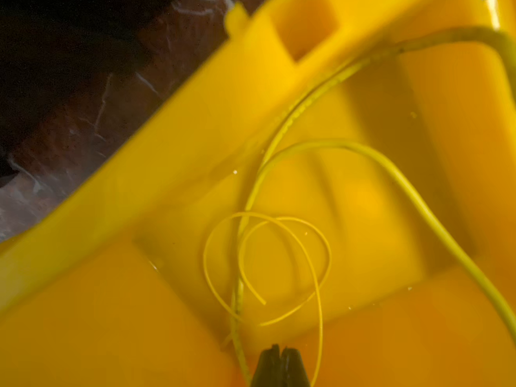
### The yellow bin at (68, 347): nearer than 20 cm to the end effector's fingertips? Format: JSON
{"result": true}

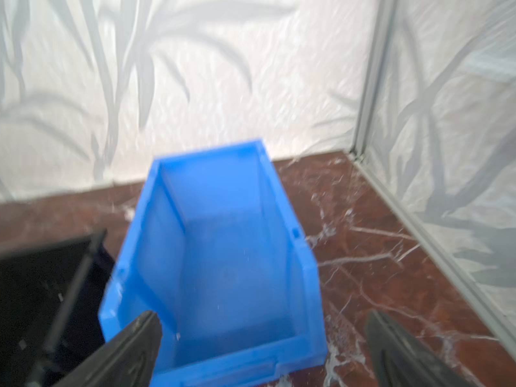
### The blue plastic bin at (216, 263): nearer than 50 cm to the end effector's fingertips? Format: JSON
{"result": true}

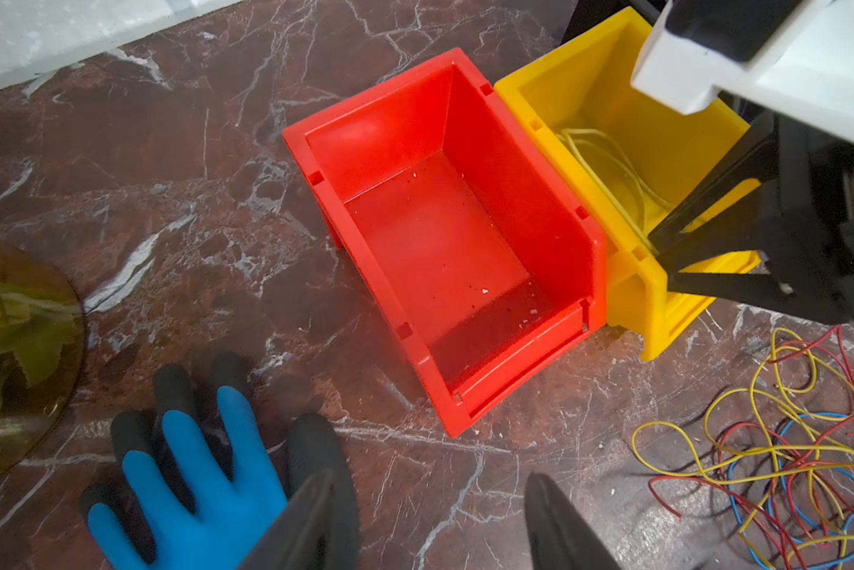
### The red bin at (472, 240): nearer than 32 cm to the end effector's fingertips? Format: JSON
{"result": true}

